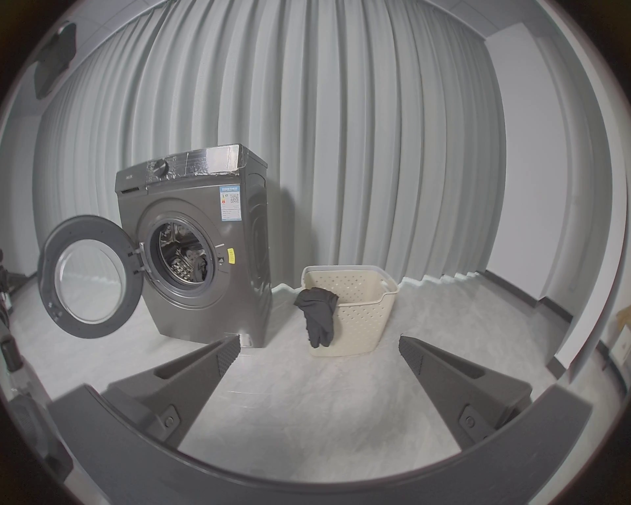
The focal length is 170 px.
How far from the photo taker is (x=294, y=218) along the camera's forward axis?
103.8 centimetres

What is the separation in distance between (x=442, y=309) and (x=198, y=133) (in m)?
1.995

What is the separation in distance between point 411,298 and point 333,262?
25.86 inches

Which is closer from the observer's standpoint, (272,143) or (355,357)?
(355,357)

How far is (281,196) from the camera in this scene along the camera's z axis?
1043 mm

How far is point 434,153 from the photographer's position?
3.210ft

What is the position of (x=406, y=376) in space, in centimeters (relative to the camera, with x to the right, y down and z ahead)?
(39.1, 54.1, 58.3)

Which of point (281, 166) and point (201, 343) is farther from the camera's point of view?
point (281, 166)

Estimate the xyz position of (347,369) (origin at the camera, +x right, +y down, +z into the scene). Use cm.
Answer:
(13.6, 50.7, 64.3)

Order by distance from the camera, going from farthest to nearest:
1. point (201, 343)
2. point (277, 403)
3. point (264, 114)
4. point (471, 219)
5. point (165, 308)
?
point (471, 219)
point (264, 114)
point (201, 343)
point (165, 308)
point (277, 403)

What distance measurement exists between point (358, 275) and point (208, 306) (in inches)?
27.68

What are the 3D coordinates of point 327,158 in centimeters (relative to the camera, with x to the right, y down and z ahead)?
(7.2, -57.4, 96.8)

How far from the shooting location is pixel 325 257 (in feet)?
3.889

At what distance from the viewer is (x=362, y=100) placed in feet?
2.678

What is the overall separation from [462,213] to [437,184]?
401 mm

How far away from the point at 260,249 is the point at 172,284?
422 mm

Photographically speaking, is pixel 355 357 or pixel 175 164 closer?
pixel 175 164

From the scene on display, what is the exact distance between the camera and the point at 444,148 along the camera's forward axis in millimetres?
950

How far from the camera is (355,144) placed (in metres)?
0.938

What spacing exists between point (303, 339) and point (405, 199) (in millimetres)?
1115

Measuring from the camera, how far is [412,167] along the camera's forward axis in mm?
1010

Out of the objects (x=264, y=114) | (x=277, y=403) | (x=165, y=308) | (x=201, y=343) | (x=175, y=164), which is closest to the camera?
(x=175, y=164)

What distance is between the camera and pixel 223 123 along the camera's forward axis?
2.660 feet
